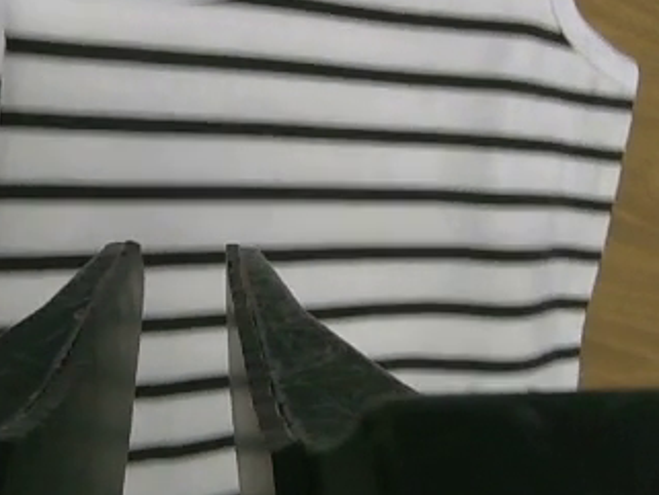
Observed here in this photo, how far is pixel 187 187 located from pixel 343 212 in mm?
54

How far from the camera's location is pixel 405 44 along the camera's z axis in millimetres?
257

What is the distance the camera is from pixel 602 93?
1.014 feet

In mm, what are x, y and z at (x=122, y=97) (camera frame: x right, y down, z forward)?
(-56, -40, 209)

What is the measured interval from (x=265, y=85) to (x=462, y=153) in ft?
0.256

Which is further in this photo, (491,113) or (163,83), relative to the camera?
(491,113)

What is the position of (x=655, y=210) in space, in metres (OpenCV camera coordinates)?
(0.126, -0.015, 0.334)

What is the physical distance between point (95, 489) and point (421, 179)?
182 millimetres

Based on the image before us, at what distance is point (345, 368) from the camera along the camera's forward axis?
0.090 metres

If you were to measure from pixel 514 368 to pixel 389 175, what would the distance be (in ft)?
0.300

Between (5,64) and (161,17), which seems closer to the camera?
(5,64)

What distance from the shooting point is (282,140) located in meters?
0.238

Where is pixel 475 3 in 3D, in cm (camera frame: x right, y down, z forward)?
(4.8, -8.2, 27.0)

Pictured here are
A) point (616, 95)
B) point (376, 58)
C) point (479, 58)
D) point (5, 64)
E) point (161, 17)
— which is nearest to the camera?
point (5, 64)

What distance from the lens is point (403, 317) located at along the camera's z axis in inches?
10.76

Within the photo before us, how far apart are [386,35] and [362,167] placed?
0.042 meters

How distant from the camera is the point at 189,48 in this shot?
21.8cm

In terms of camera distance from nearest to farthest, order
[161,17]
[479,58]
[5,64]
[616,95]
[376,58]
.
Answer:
[5,64]
[161,17]
[376,58]
[479,58]
[616,95]

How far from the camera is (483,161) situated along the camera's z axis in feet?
0.925

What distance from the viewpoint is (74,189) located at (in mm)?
206

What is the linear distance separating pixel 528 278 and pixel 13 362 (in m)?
0.238

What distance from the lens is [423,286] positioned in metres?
0.276

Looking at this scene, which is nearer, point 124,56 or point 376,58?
point 124,56
